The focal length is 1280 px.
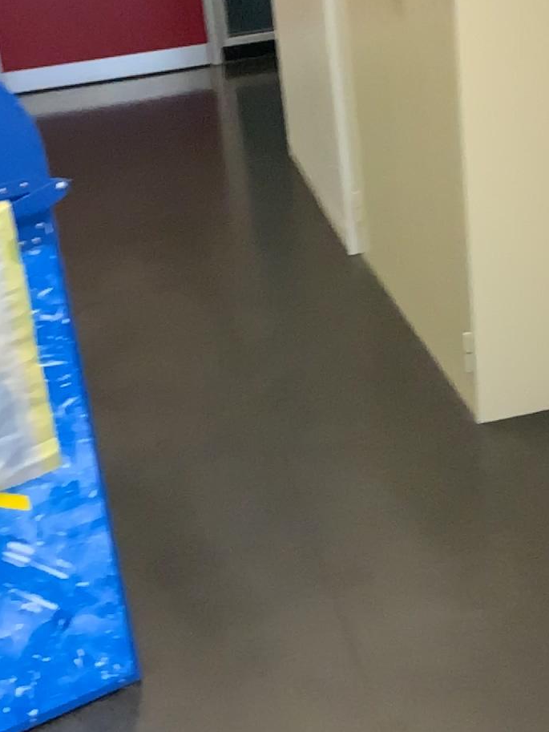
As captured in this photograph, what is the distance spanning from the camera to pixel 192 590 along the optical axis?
2336 millimetres

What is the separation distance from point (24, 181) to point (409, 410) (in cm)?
129

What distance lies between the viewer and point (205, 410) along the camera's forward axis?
2.89 meters

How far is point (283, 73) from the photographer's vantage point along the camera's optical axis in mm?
4151

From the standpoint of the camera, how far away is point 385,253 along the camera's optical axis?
328 centimetres

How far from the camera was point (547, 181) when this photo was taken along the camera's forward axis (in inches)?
98.8

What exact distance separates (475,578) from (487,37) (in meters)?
0.99

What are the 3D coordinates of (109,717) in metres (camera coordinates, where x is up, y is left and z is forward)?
(-0.55, 0.26, 2.07)

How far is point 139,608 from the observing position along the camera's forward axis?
2.30 m

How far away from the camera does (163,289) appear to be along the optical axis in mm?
3511

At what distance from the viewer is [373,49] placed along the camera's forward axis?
119 inches

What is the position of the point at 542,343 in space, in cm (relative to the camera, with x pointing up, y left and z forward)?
(5, -56, 268)

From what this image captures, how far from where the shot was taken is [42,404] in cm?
187

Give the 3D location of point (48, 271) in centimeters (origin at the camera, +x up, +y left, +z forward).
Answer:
(13, 32, 182)
